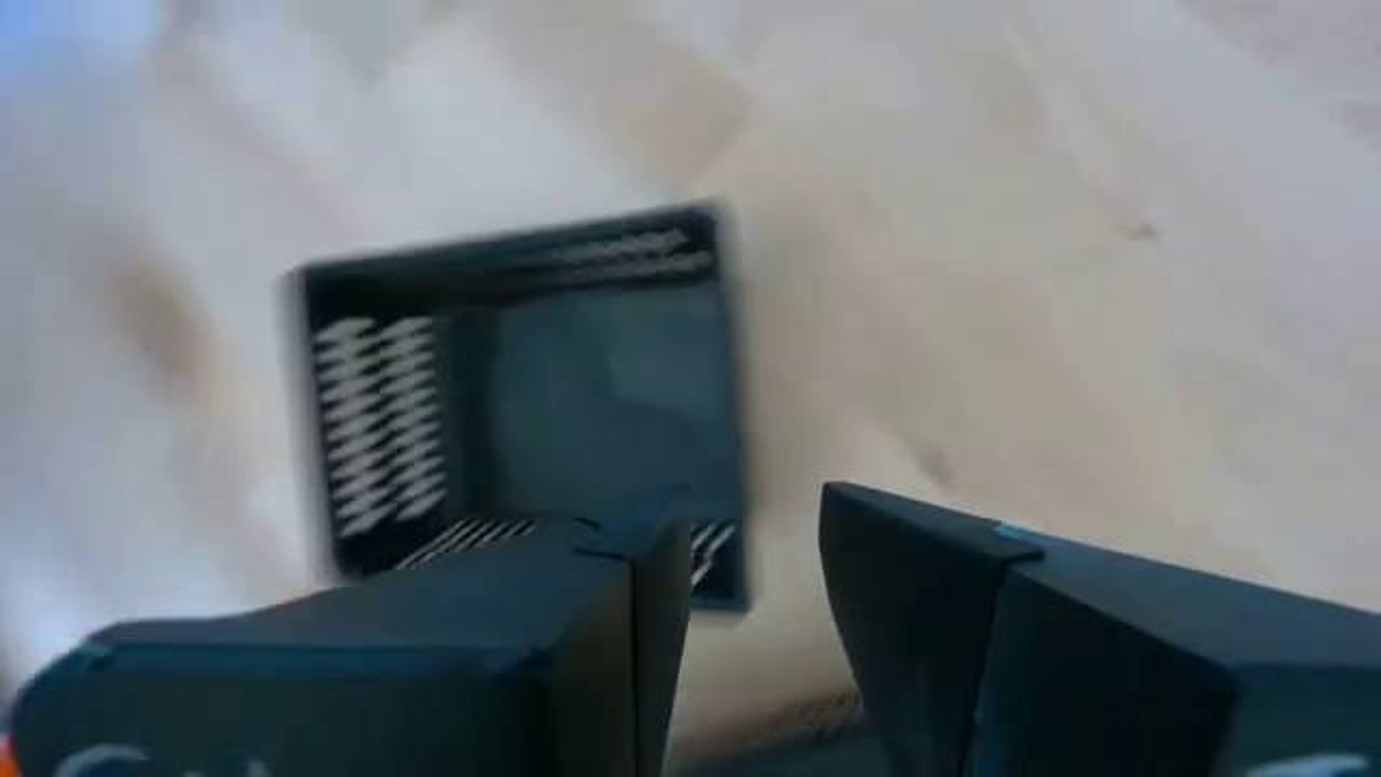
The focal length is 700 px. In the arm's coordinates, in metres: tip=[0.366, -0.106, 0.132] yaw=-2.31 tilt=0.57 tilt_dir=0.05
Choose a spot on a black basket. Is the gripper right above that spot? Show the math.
Black basket: at (529, 389)
Where the gripper would land: (760, 517)
Gap right in the image ≈ -0.142 m
Gap up in the image ≈ 0.029 m
Image right, in the arm's axes = (cos(yaw), sin(yaw)) = (cos(-2.31), sin(-2.31)) = (-0.674, -0.739)
Image up, in the arm's axes = (-sin(yaw), cos(yaw)) = (0.739, -0.674)
Move = gap right × image right + gap up × image up = -0.142 × (-0.674, -0.739) + 0.029 × (0.739, -0.674) = (0.117, 0.085) m
Goal = tip + move = (0.366, -0.106) + (0.117, 0.085) = (0.483, -0.021) m
Length of the move = √(0.117² + 0.085²) = 0.145 m
Lined up (within 0.02 m)? 0.145 ≥ 0.02, so no
